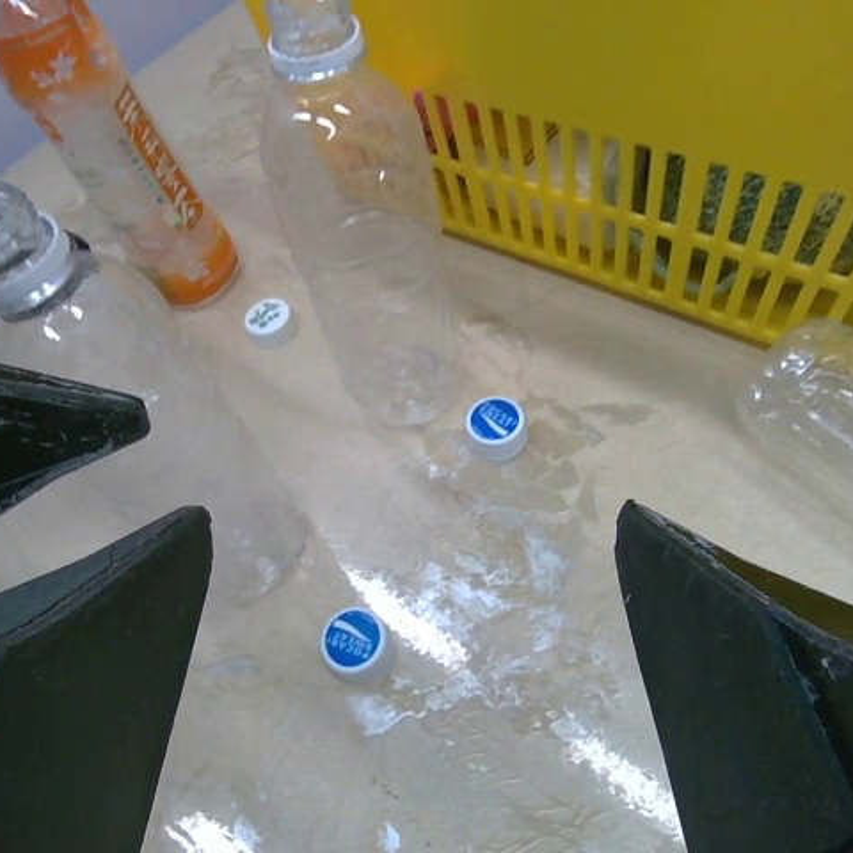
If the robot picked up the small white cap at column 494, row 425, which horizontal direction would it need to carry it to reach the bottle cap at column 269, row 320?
Left.
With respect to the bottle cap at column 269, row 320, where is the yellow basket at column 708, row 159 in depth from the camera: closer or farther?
Closer.
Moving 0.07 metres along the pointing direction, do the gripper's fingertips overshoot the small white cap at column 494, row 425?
No.
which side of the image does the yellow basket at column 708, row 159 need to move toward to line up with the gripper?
Left.
